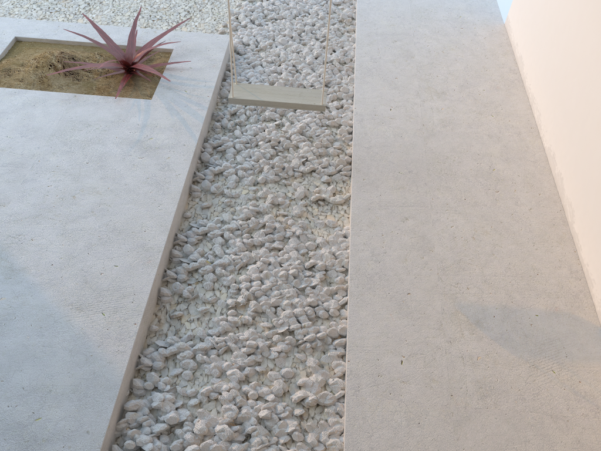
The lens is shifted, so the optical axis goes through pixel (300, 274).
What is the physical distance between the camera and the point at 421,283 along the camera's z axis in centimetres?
231

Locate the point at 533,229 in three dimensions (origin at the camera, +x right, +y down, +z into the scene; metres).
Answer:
(1.14, -0.22, 2.54)

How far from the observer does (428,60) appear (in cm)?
344

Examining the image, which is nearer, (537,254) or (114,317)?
(114,317)

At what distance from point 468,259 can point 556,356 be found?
56 centimetres

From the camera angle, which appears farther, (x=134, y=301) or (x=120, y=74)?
(x=120, y=74)

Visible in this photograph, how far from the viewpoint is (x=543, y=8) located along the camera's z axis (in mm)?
3098

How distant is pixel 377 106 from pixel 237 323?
168 cm

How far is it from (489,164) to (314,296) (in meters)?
1.31

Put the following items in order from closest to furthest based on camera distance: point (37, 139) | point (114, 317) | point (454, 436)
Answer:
point (454, 436) < point (114, 317) < point (37, 139)

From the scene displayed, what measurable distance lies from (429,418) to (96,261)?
4.97ft

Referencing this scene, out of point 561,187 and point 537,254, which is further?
point 561,187

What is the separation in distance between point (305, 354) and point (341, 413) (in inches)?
11.5

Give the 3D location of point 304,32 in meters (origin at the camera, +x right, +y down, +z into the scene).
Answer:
(0.03, -1.71, 3.67)

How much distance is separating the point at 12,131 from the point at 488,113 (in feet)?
8.80

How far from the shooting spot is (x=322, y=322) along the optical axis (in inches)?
87.8

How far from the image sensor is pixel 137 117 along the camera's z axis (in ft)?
9.36

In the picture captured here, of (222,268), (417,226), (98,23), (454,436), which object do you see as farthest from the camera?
(98,23)

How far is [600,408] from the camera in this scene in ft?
6.50

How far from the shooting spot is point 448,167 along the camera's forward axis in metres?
2.79

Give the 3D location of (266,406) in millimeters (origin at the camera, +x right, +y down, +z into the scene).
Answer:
(-129, 495, 1944)

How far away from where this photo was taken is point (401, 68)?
3365 millimetres

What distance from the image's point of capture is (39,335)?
6.59ft
